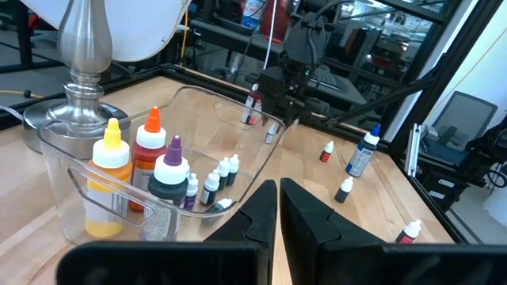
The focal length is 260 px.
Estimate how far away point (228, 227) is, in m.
0.064
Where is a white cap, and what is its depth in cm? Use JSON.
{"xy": [413, 229], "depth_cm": 37.6}
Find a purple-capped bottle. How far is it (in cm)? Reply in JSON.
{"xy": [168, 181], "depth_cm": 22.0}
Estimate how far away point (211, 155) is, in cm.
45.0
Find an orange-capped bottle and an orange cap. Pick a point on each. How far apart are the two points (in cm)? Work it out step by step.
Orange-capped bottle: pixel (148, 146), depth ≈ 25.6 cm
Orange cap: pixel (152, 126), depth ≈ 25.3 cm
Offset in the image plane ≈ 2.1 cm
Depth offset = 25.6 - 25.3 = 0.3 cm
Distance = √(offset in the image plane² + depth offset²) = √(2.1² + 0.3²) = 2.1 cm
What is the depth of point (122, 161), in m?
0.219
